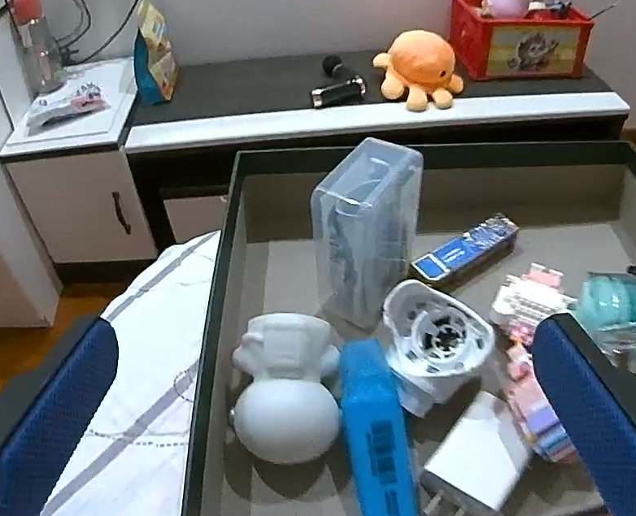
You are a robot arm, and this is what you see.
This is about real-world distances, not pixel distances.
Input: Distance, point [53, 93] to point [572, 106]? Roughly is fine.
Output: ~125 centimetres.
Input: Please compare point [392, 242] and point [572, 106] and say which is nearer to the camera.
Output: Point [392, 242].
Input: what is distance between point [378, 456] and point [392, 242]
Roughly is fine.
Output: ~11 centimetres.
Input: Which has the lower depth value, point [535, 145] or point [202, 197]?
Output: Point [535, 145].
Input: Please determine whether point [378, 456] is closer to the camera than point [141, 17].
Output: Yes.
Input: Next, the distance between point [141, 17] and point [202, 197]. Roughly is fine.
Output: ~43 centimetres.
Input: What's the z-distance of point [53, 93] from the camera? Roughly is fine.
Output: ~105 centimetres.
